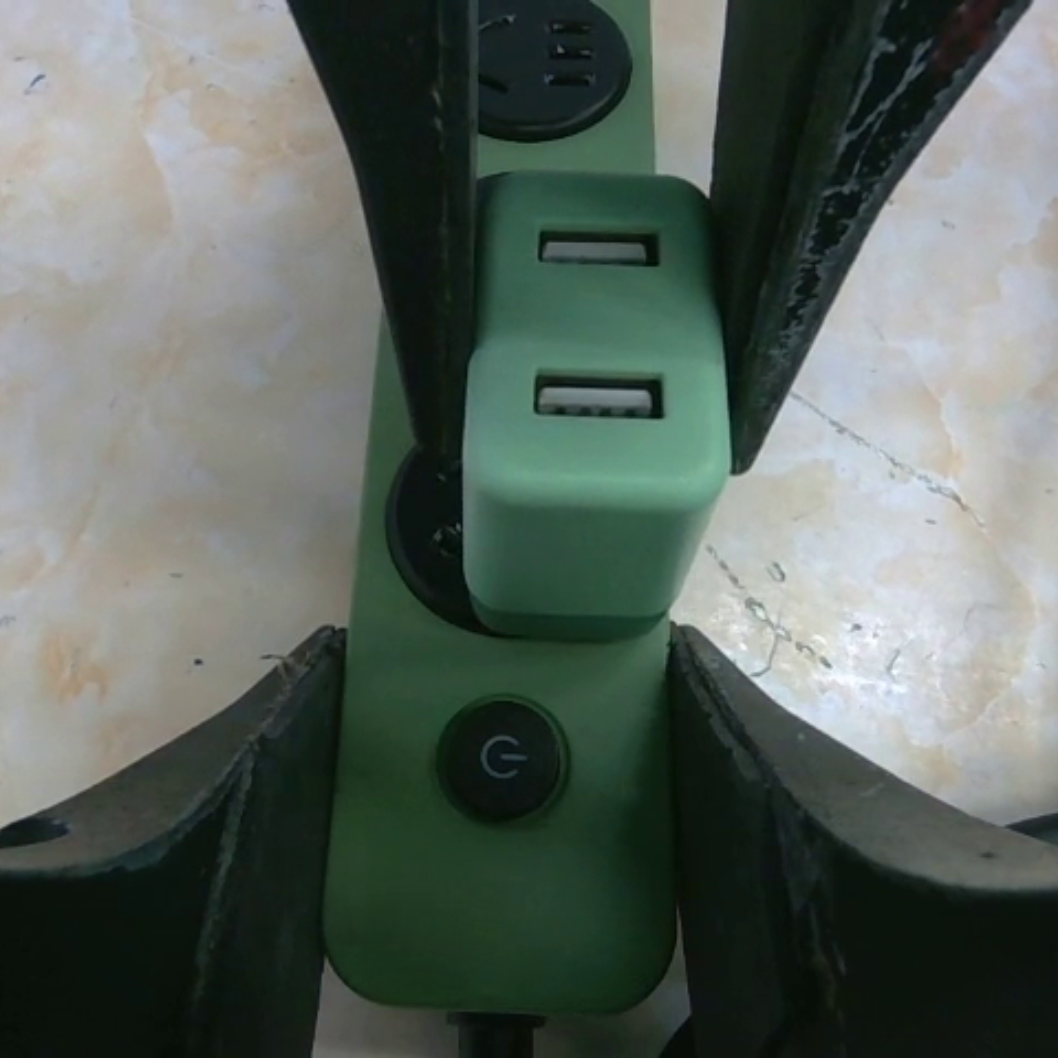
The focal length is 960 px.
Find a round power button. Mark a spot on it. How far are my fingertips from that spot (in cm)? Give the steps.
Where the fingertips would meet: pixel (505, 653), depth ~ 14.9 cm
Round power button: pixel (499, 750), depth ~ 12.3 cm
Ahead = object depth - fingertip depth = 12.3 - 14.9 = -2.6 cm
Right of the fingertips ~ -0.1 cm
Down from the fingertips ~ 0.9 cm
Total distance = sqrt(ahead**2 + right**2 + down**2) = sqrt((-2.6)**2 + (-0.1)**2 + 0.9**2) = 2.8 cm
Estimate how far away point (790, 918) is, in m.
0.084
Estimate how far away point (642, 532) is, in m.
0.093
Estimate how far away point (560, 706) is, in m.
0.127
